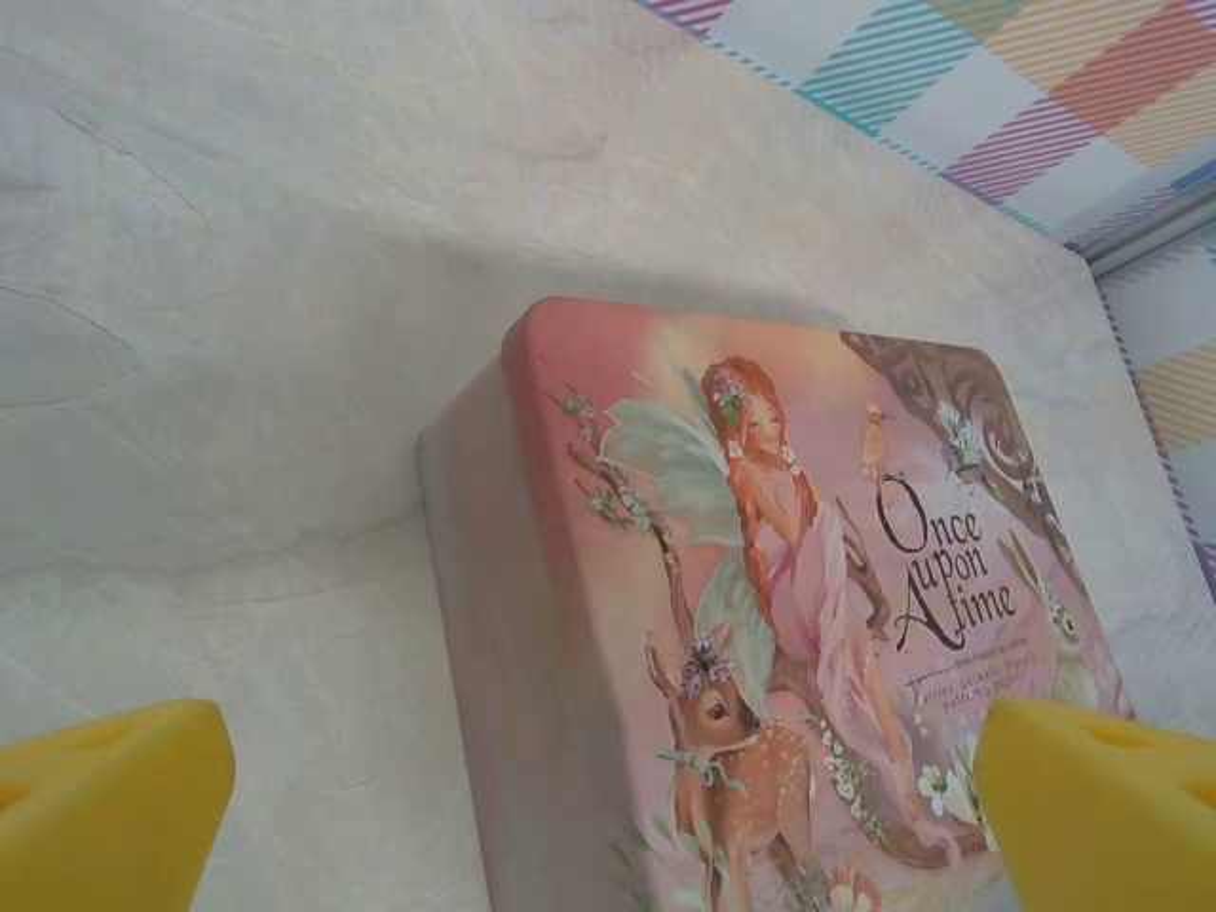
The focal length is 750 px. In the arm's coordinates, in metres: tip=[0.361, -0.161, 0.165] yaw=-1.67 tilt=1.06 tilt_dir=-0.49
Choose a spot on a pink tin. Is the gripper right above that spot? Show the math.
Pink tin: pixel (753, 561)
Where the gripper would land: (300, 798)
Gap right in the image ≈ 0.086 m
Gap up in the image ≈ 0.057 m
Image right, in the arm's axes = (cos(yaw), sin(yaw)) = (cos(-1.67), sin(-1.67)) = (-0.099, -0.995)
Image up, in the arm's axes = (-sin(yaw), cos(yaw)) = (0.995, -0.099)
Move = gap right · image right + gap up · image up = 0.086 · (-0.099, -0.995) + 0.057 · (0.995, -0.099) = (0.048, -0.091) m
Target = tip + move = (0.361, -0.161) + (0.048, -0.091) = (0.409, -0.252) m
Length of the move = √(0.048² + (-0.091)²) = 0.103 m
Lined up (within 0.02 m)? 0.103 ≥ 0.02, so no
